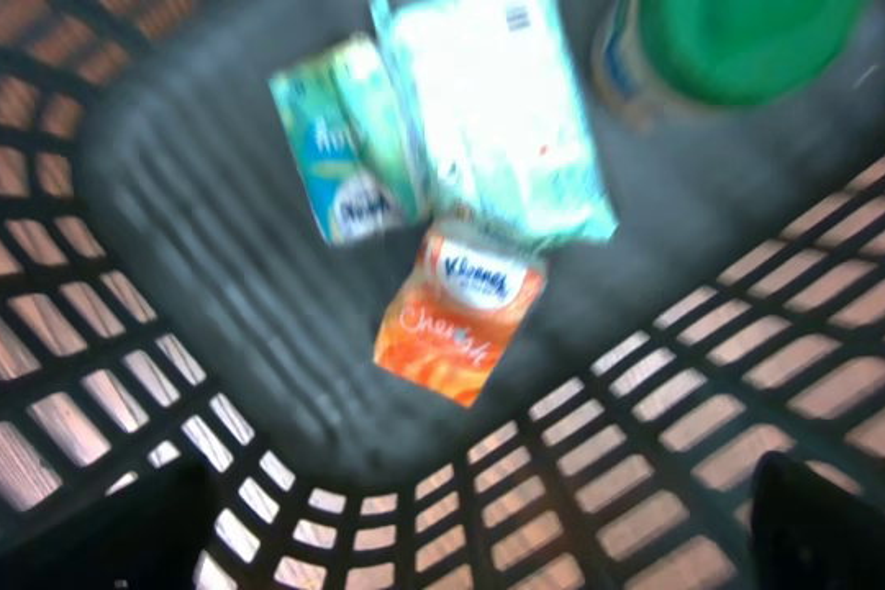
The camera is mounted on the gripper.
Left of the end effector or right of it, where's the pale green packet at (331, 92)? left
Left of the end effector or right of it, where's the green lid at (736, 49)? right
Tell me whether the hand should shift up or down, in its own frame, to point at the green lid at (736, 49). up
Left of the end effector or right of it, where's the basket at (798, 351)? right
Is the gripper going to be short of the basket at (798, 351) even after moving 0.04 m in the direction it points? Yep.
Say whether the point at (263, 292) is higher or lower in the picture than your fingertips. Higher.
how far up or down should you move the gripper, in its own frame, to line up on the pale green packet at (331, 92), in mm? up by 51
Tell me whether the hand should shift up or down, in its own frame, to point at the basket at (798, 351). down
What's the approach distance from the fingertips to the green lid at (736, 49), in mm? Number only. 118
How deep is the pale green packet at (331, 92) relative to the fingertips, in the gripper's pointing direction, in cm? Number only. 16.5
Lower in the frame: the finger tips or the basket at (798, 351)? The finger tips.
